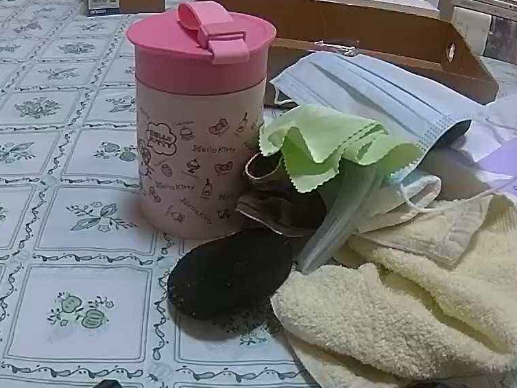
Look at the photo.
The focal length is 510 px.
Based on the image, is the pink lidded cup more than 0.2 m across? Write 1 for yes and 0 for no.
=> 0
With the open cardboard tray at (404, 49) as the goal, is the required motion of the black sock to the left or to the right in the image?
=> Right.
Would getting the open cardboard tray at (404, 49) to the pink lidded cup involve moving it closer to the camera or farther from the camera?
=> Closer.
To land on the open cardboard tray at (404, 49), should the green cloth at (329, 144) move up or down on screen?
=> Up.
